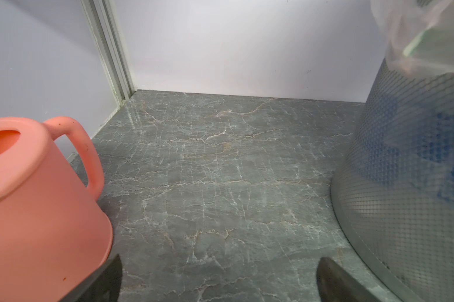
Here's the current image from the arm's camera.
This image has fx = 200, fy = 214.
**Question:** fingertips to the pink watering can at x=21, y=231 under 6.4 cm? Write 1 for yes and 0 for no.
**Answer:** 0

